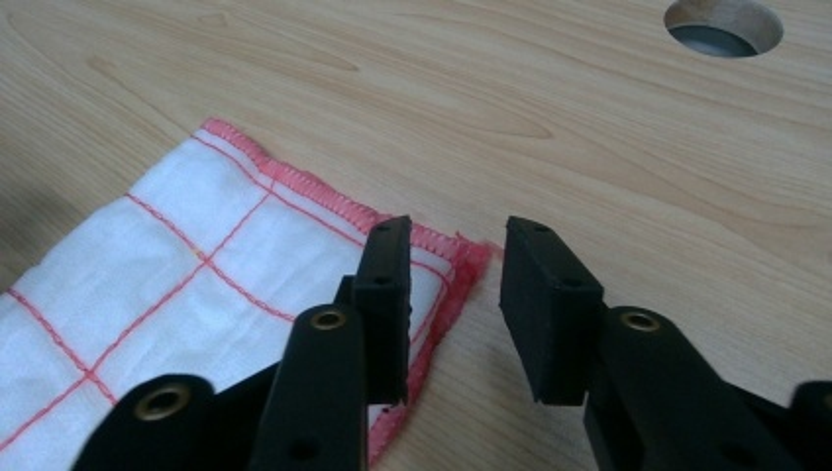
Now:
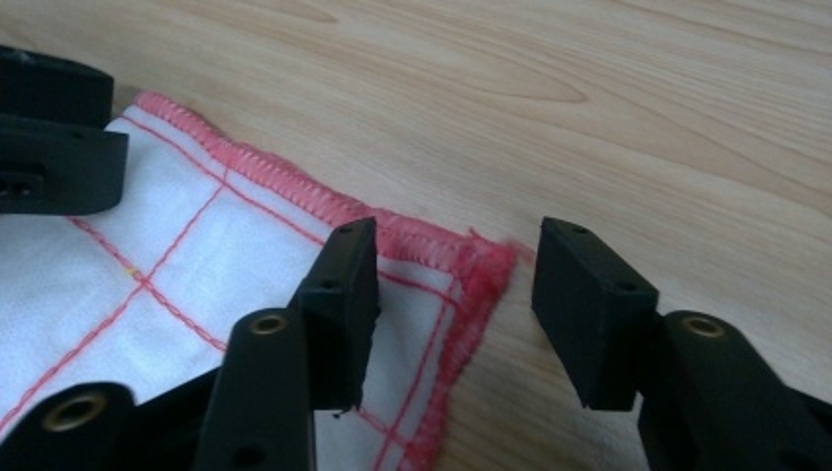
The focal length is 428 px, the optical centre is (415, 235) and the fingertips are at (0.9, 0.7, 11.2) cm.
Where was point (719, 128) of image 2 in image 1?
[652, 160]
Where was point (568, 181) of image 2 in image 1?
[532, 197]
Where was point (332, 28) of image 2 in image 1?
[355, 75]
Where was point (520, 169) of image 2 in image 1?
[497, 187]
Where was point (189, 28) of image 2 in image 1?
[242, 71]
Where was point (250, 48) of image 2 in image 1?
[290, 88]
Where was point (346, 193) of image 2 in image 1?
[360, 201]
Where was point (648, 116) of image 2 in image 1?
[598, 150]
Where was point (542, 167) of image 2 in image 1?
[513, 186]
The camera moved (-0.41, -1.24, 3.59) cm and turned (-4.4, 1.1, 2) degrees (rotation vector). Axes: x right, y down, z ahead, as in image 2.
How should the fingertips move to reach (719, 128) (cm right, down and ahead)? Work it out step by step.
Same point in image 1: (652, 160)
Lens distortion: small
Without the rotation = (652, 160) rotated by (4.4, -1.1, -2) degrees = (642, 118)
Disparity in x = 642 − 719 = -77 px
Pixels from centre = 642 − 415 = 227 px
Depth = (focal length × move right − pixels from centre × move ahead) / disparity = (428 × (-0.41) − 227 × 3.59) / (-77) = (-175.48 − 814.93) / (-77) = -990.41 / (-77) = 12.9 cm
Right of the camera = (x − centre x) × depth / focal length = (719 − 415) × 12.9 / 428 = 9.2 cm
Down from the camera = (y − centre y) × depth / focal length = (128 − 235) × 12.9 / 428 = -3.2 cm
From the fingertips = (right, down, depth) − fingertips = (9.2, -3.2, 12.9) − (0.9, 0.7, 11.2) = (8.3, -3.9, 1.7) cm
Is that point where the fingertips would close? no
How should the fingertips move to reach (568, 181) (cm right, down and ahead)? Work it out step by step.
Same point in image 1: (532, 197)
Lens distortion: small
Without the rotation = (532, 197) rotated by (4.4, -1.1, -2) degrees = (522, 160)
Disparity in x = 522 − 568 = -46 px
Pixels from centre = 522 − 415 = 107 px
Depth = (focal length × move right − pixels from centre × move ahead) / disparity = (428 × (-0.41) − 107 × 3.59) / (-46) = (-175.48 − 384.13) / (-46) = -559.61 / (-46) = 12.2 cm
Right of the camera = (x − centre x) × depth / focal length = (568 − 415) × 12.2 / 428 = 4.4 cm
Down from the camera = (y − centre y) × depth / focal length = (181 − 235) × 12.2 / 428 = -1.5 cm
From the fingertips = (right, down, depth) − fingertips = (4.4, -1.5, 12.2) − (0.9, 0.7, 11.2) = (3.5, -2.2, 1.0) cm
Is that point where the fingertips would close? no
